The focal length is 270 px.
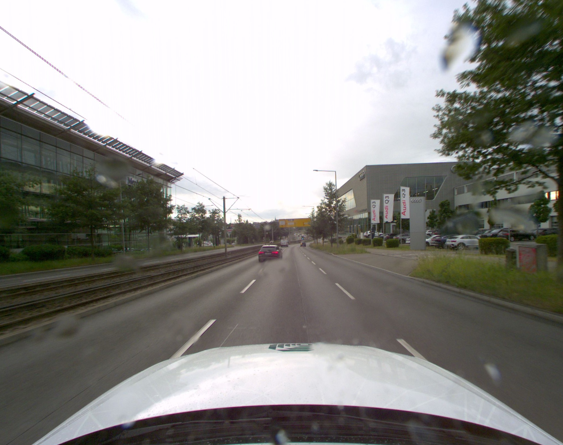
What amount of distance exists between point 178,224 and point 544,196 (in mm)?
56170

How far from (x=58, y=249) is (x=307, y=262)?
31.1m

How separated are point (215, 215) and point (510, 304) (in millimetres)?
76938

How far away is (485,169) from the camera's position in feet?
24.9

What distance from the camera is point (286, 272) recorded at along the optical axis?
1360 centimetres

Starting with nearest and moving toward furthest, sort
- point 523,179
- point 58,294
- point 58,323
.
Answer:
1. point 58,323
2. point 523,179
3. point 58,294

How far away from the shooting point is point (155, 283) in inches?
431

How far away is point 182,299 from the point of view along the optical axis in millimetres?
7364

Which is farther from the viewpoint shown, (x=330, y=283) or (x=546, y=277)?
(x=330, y=283)

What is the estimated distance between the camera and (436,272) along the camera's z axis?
9985 mm

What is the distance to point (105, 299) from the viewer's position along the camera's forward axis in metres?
7.73

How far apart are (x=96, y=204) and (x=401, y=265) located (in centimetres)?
3118

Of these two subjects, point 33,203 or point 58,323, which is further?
point 33,203

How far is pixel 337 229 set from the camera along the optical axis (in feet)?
123

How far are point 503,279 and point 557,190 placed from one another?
2.67m

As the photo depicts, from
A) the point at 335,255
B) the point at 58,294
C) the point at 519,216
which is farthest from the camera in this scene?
the point at 519,216

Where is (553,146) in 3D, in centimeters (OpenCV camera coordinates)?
(575, -157, 565)

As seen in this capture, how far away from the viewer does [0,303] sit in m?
7.89

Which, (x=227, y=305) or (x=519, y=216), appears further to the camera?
(x=519, y=216)

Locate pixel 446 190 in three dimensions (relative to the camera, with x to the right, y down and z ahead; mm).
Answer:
(44771, -8405, 72322)

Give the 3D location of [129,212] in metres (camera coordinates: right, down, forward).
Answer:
(-19.27, -1.21, 34.58)

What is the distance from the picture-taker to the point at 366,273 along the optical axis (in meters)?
12.7

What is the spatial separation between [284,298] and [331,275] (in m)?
5.33
